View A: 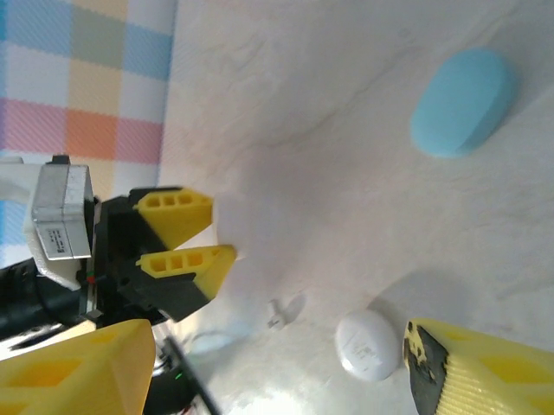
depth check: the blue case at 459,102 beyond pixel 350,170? No.
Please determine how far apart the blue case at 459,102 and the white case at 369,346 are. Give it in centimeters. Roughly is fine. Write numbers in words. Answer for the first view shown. Sixteen centimetres.
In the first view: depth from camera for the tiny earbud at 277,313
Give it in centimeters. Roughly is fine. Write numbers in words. Thirty-five centimetres.
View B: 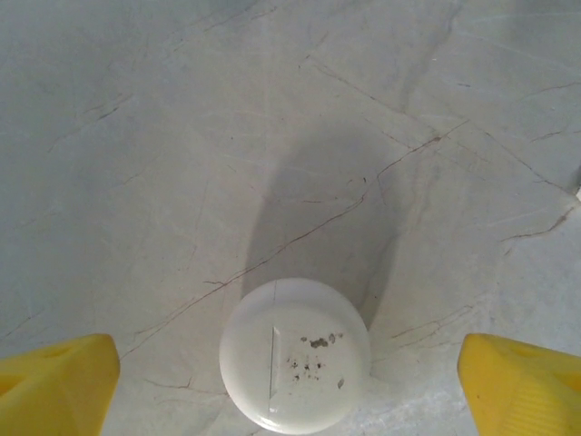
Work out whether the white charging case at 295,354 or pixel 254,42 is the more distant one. Pixel 254,42.
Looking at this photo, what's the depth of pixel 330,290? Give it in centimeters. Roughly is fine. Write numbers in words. Twelve centimetres.
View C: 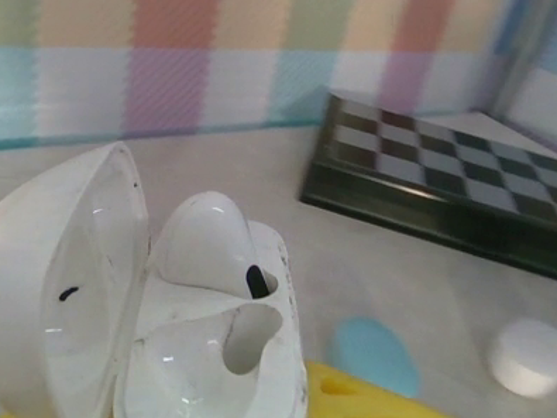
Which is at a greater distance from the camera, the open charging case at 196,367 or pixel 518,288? Pixel 518,288.
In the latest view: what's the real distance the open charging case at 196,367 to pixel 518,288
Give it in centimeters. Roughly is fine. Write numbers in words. Forty-five centimetres.
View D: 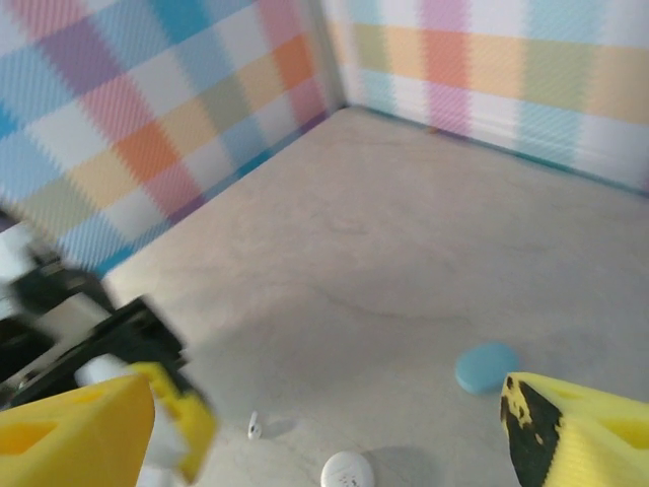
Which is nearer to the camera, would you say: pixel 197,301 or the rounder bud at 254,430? The rounder bud at 254,430.
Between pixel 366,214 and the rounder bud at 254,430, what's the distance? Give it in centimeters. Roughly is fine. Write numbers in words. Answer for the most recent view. Thirty-four centimetres.
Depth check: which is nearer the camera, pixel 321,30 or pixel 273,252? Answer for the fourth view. Pixel 273,252.
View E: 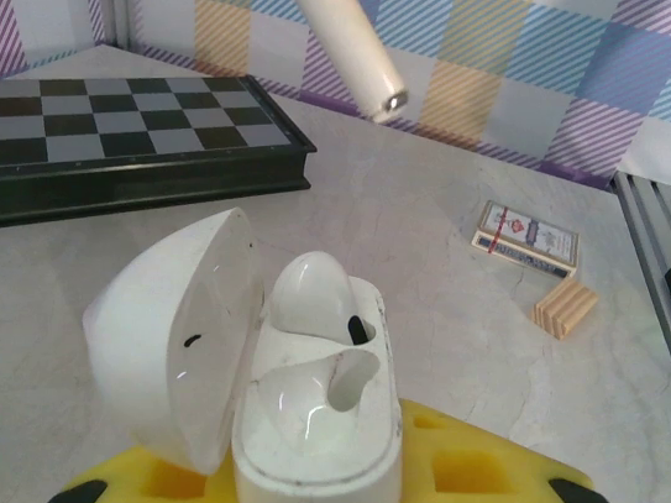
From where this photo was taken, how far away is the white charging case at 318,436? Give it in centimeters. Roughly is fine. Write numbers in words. Five centimetres.
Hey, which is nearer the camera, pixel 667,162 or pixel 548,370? Pixel 548,370.
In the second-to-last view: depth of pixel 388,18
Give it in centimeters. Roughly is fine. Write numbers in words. Sixty-eight centimetres.
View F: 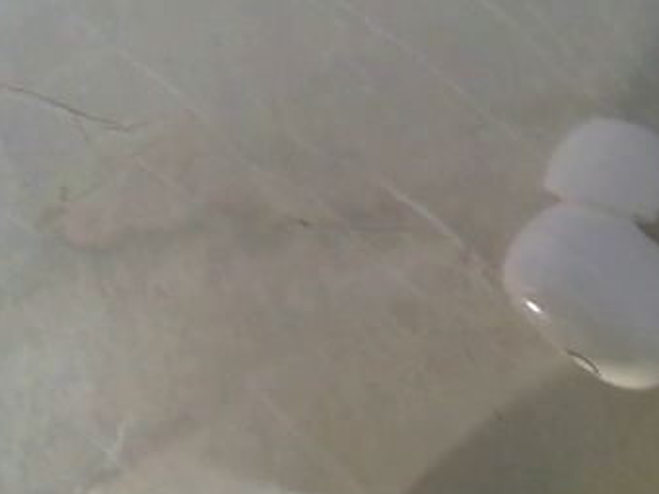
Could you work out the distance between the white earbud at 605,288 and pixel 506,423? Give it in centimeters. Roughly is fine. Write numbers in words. Three centimetres.
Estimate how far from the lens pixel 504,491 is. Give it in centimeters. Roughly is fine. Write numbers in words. Nine centimetres.
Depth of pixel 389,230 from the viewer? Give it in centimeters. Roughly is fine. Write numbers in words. Nine centimetres.
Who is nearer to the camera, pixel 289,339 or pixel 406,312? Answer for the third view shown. Pixel 289,339.
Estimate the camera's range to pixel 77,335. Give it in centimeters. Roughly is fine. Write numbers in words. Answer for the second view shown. Thirteen centimetres.
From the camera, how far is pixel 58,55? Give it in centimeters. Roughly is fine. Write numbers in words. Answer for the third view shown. Forty-six centimetres.
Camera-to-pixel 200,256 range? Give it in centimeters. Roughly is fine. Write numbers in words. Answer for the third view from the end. Sixty-seven centimetres.
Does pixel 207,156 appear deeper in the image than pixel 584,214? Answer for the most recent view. Yes.
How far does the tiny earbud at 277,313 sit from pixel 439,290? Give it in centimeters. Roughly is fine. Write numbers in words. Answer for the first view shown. Eighteen centimetres.
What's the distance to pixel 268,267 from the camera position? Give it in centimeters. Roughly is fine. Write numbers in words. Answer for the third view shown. Eight centimetres.
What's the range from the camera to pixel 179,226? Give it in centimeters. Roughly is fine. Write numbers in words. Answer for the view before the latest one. Thirty-nine centimetres.
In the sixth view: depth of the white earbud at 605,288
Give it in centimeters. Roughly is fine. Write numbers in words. Seven centimetres.
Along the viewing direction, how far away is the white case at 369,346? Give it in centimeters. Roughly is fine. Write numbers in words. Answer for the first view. Twenty-three centimetres.
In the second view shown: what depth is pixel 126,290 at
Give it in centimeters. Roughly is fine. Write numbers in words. Thirteen centimetres.
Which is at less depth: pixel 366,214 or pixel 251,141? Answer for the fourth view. Pixel 366,214.
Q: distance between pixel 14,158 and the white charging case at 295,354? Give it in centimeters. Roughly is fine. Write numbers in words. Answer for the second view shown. Thirteen centimetres.
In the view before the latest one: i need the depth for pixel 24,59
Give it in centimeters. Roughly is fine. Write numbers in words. Fifty-nine centimetres.
